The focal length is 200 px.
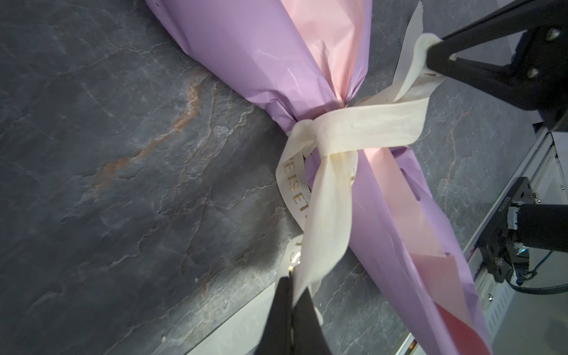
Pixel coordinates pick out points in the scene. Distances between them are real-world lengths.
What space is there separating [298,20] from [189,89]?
83 mm

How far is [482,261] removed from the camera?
0.288m

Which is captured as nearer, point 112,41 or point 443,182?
point 112,41

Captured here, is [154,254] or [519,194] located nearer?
[154,254]

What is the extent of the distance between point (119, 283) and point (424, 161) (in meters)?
0.302

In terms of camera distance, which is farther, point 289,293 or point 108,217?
point 108,217

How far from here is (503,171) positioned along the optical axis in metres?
0.337

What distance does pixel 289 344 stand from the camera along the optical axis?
5.8 centimetres

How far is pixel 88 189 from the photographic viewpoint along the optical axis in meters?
0.111

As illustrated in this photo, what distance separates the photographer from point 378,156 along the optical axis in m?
0.125

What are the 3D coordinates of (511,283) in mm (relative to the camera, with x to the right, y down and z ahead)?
(329, 151, 294)

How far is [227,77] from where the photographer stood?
0.399ft

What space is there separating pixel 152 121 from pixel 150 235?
0.219 ft

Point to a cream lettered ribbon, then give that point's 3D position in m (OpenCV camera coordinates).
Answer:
(368, 126), at (0.044, -0.025, 0.109)

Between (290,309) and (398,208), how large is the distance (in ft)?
0.280

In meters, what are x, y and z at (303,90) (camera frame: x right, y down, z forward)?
(0.009, -0.048, 0.122)

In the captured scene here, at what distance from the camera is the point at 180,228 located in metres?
0.129

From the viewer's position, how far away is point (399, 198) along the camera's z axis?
0.119 meters
